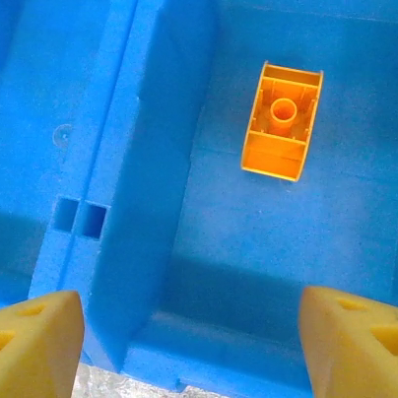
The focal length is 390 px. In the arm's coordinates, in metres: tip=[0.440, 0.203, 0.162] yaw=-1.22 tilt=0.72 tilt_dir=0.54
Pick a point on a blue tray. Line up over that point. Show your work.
Blue tray: at (137, 122)
Going straight down, the gripper lands at: (230, 282)
Gap right in the image ≈ -0.024 m
Gap up in the image ≈ 0.061 m
Image right, in the arm's axes = (cos(yaw), sin(yaw)) = (cos(-1.22), sin(-1.22)) = (0.344, -0.939)
Image up, in the arm's axes = (-sin(yaw), cos(yaw)) = (0.939, 0.344)
Move = gap right × image right + gap up × image up = -0.024 × (0.344, -0.939) + 0.061 × (0.939, 0.344) = (0.049, 0.044) m
Target = tip + move = (0.440, 0.203) + (0.049, 0.044) = (0.489, 0.247) m
Distance to move = √(0.049² + 0.044²) = 0.066 m
Lined up to begin with (within 0.02 m)? 0.066 ≥ 0.02, so no
